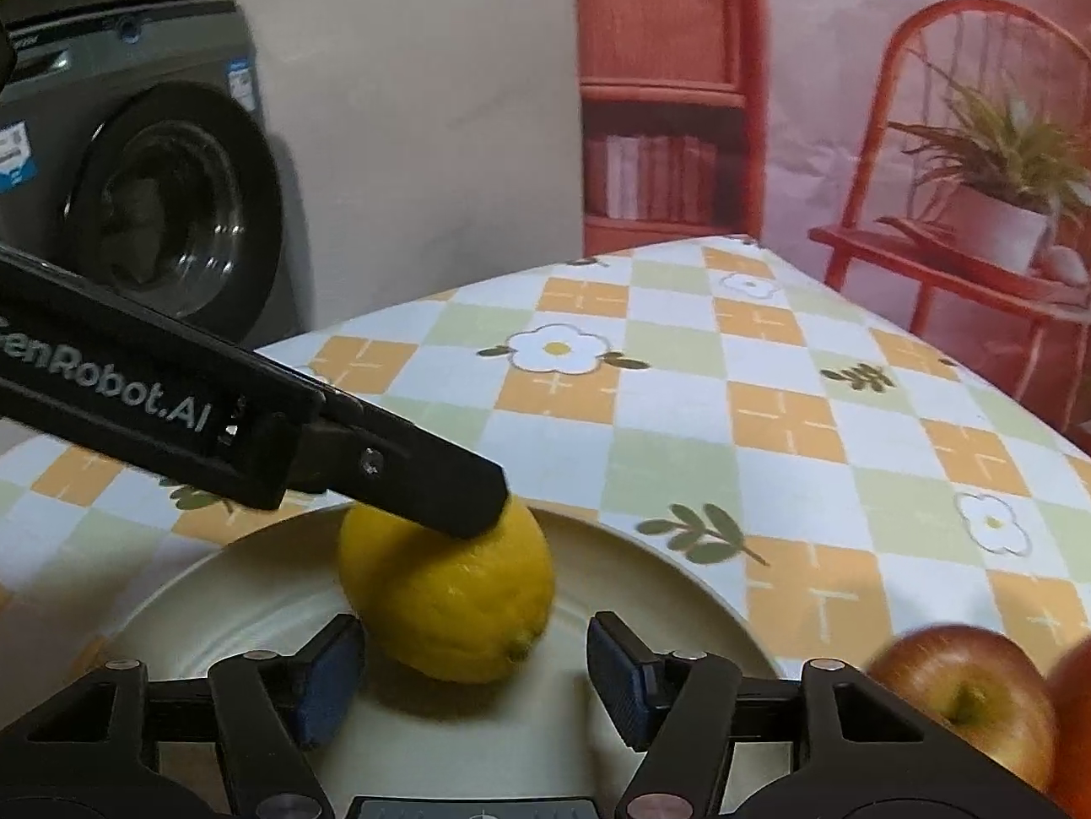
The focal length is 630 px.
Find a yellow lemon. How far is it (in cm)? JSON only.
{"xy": [460, 610], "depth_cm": 13.3}
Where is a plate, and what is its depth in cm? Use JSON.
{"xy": [535, 735], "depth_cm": 16.8}
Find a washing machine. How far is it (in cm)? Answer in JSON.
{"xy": [122, 160], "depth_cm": 79.6}
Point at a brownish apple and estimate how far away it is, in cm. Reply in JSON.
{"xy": [970, 678], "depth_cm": 10.8}
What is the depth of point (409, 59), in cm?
94.4
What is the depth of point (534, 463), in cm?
27.1
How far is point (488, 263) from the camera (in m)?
1.154
